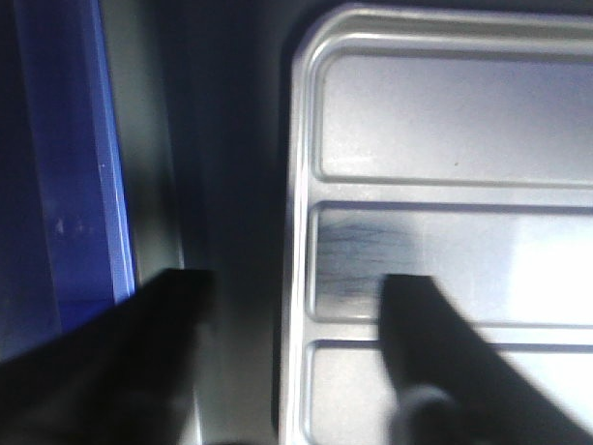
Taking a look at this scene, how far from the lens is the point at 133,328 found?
0.083m

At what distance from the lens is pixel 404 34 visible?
0.412 ft

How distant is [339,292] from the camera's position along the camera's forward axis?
0.146m

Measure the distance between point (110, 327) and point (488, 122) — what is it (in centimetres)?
10.8

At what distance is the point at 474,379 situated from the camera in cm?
7.6

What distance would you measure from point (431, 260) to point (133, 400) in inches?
3.77

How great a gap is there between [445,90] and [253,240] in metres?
0.069

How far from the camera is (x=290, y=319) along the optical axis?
0.146m

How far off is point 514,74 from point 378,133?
0.130 ft

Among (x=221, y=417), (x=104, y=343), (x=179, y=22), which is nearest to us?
(x=104, y=343)

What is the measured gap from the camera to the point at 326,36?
4.81 inches

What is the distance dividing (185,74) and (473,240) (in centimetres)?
9.4

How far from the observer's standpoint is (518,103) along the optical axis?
0.132m

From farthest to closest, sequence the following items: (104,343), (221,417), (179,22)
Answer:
(221,417) → (179,22) → (104,343)

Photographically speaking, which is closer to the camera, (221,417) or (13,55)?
(13,55)

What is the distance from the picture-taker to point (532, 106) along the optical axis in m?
0.132

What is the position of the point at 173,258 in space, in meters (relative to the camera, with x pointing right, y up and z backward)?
(-0.037, -0.011, -0.146)

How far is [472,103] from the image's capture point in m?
0.131

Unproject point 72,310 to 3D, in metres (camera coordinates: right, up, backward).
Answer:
(-0.070, -0.027, -0.151)

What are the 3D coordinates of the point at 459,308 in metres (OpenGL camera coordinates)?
(0.049, -0.026, -0.146)

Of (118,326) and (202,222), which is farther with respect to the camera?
(202,222)

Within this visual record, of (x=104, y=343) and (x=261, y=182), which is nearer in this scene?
(x=104, y=343)

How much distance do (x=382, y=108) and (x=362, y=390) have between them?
0.087 metres
